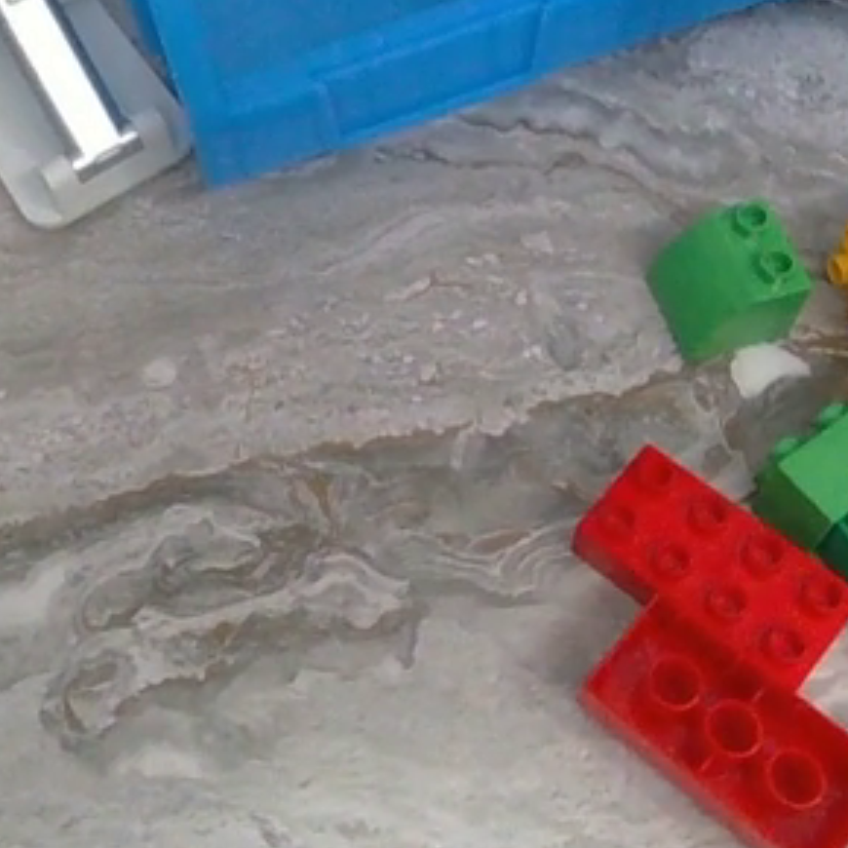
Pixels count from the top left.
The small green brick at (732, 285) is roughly 4.0 cm across.
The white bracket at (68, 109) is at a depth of 36.9 cm.
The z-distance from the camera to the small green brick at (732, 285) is 31.8 cm.
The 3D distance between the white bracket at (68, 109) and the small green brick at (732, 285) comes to 20.8 cm.
